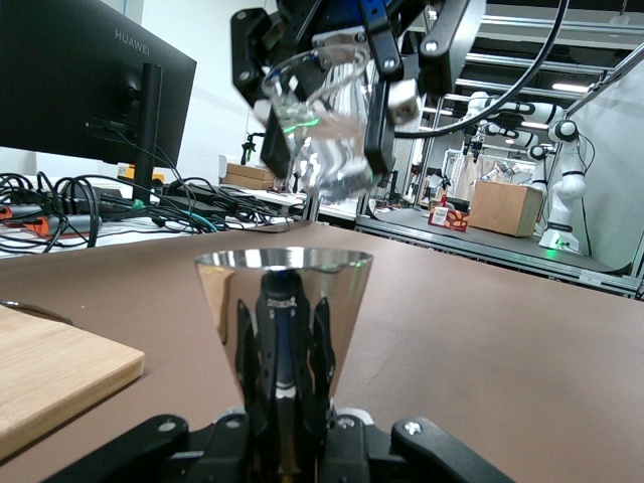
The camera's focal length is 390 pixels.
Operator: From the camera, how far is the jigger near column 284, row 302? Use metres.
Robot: 0.090
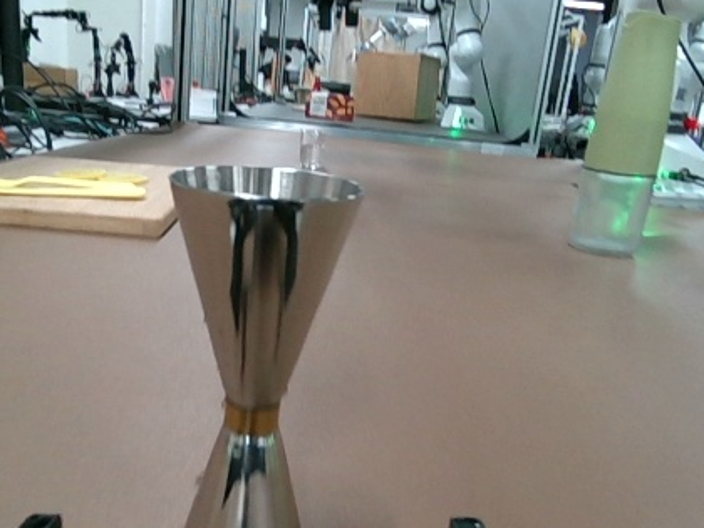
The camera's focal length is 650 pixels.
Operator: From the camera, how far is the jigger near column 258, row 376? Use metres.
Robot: 0.163
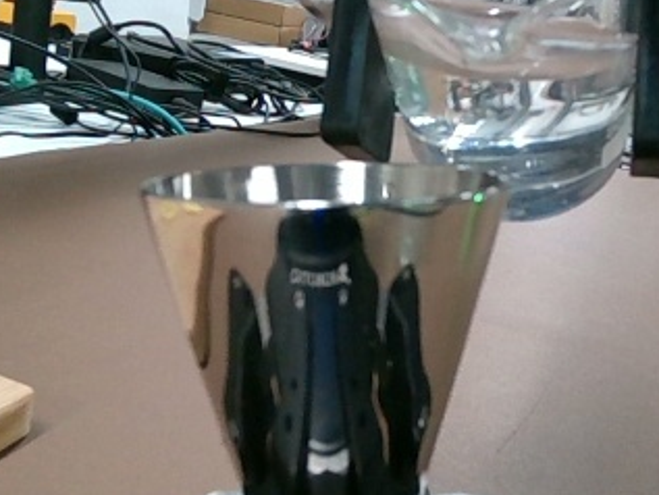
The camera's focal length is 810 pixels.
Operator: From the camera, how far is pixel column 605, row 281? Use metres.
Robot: 0.591
